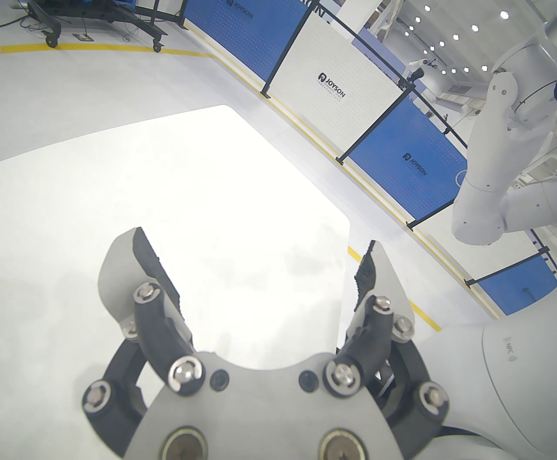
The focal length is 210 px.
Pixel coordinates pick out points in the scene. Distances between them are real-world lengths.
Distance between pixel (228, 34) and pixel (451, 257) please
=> 4.49 m
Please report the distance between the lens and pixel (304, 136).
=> 2.82 m
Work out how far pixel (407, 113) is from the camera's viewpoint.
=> 2.36 m
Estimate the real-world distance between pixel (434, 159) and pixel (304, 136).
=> 1.66 m
